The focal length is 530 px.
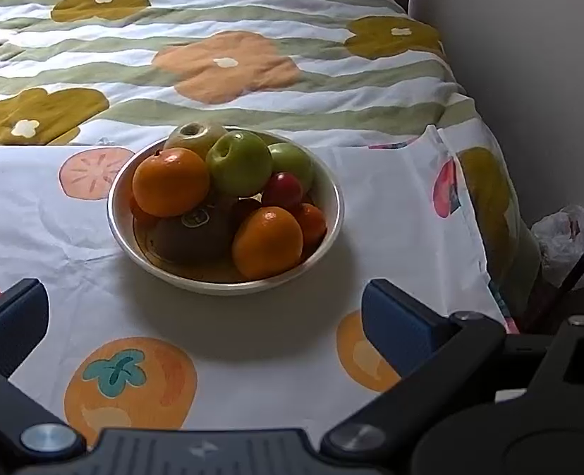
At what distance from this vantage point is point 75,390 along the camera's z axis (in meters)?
0.340

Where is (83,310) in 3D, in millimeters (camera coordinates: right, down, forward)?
(-161, 61, 388)

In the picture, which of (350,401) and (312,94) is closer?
(350,401)

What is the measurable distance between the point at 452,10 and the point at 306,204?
1.104 m

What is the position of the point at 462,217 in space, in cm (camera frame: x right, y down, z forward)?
(14.9, -1.4, 44.3)

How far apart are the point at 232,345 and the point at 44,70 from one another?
0.852 metres

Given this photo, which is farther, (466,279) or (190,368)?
(466,279)

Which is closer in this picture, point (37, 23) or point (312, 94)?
point (312, 94)

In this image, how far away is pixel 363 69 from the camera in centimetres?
102.0

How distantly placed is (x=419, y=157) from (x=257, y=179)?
0.208 m

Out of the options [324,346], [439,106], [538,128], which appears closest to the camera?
[324,346]

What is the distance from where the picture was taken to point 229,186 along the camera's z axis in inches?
16.19

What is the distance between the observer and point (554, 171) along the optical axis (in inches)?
38.50

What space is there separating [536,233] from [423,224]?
52.4 centimetres

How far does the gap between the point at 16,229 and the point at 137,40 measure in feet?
2.492

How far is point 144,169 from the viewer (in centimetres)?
39.5

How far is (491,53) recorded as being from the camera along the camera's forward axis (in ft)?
3.746

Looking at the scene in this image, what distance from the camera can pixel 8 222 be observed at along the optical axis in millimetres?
439

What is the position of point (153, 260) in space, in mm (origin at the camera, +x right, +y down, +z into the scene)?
(-112, 20, 420)

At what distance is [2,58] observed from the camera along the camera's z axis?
100.0 cm

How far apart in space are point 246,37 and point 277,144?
71.5 cm

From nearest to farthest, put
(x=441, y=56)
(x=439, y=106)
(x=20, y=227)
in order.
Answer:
(x=20, y=227)
(x=439, y=106)
(x=441, y=56)

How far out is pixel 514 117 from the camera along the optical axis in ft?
3.592
